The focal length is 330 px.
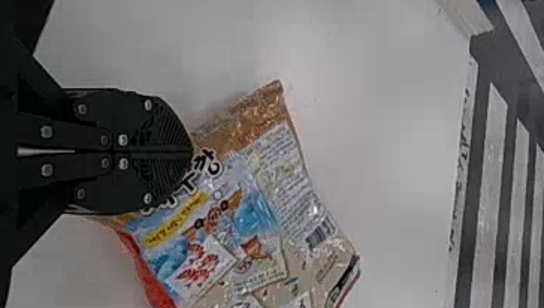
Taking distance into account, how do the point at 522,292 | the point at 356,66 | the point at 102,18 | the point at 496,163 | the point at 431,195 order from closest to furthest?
the point at 102,18, the point at 356,66, the point at 431,195, the point at 496,163, the point at 522,292

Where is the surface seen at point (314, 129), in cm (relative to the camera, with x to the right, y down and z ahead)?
(4.5, -2.6, 33.5)

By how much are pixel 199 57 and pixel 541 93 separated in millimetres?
5486

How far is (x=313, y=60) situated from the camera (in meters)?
0.335

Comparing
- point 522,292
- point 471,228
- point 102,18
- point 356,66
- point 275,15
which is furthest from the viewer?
point 522,292

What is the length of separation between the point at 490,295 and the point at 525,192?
1505mm

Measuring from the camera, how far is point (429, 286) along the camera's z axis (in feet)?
1.603

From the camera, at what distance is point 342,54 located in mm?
365

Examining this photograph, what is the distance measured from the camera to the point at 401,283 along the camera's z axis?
43.7cm

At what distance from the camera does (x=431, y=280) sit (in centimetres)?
49.1

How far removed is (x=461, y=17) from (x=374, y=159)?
1.182 feet

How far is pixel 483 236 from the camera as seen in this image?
273.7cm

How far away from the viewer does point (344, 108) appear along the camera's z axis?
365 millimetres

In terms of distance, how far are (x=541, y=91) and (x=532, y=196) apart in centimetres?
148.2

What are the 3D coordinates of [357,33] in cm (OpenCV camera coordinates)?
(10.4, -14.5, 38.3)

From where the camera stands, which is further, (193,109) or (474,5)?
(474,5)

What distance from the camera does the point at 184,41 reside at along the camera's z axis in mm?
248

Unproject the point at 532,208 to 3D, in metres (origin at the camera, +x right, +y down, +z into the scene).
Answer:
(3.264, 0.684, 3.868)

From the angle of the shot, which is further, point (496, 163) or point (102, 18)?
point (496, 163)

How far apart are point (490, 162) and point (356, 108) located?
316.2cm

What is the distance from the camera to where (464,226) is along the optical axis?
8.091ft

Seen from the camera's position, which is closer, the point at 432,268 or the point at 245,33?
the point at 245,33

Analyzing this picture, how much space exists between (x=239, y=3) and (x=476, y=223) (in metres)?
3.019
